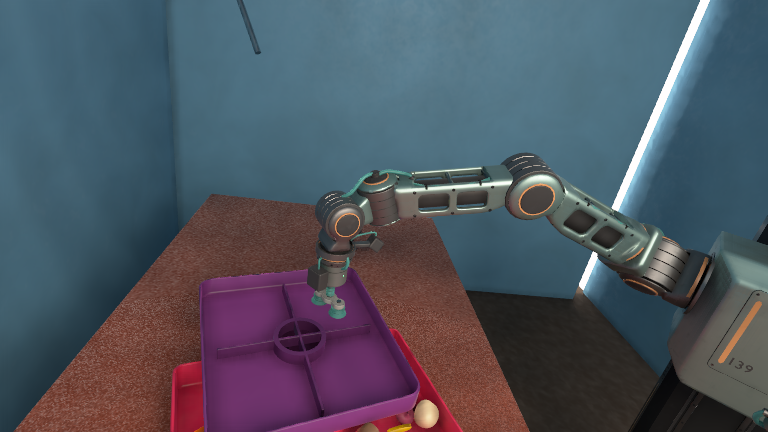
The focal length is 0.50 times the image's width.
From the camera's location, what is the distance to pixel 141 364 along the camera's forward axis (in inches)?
32.43

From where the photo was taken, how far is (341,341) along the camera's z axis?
880 mm

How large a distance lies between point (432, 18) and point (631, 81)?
111.6cm

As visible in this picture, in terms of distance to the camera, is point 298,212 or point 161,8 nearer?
point 298,212

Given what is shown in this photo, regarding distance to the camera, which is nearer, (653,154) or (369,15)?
(369,15)

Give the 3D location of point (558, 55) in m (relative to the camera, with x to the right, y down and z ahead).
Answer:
(0.880, -0.809, 2.005)

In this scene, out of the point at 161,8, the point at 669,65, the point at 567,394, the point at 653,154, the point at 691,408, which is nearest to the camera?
the point at 691,408

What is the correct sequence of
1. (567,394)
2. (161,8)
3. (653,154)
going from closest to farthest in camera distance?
(161,8)
(567,394)
(653,154)

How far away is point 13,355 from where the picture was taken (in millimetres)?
1094

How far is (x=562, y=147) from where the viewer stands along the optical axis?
2.215 meters

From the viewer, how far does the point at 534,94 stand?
207.7 cm

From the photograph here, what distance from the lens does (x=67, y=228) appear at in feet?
4.147

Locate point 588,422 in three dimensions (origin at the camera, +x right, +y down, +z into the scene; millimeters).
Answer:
(903, 912, 1755)

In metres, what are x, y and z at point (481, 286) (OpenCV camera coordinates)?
(0.630, 0.456, 2.570)

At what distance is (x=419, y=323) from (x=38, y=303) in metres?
1.117

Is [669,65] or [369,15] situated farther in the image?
[669,65]

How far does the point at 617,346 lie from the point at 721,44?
5.446 ft

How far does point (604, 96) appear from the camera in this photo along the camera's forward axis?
2.113m

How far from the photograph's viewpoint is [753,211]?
5.669 feet

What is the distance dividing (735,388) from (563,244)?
183.4 centimetres

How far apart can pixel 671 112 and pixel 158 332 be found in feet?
8.594

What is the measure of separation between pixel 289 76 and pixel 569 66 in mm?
1415

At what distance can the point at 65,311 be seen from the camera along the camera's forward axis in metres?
1.300
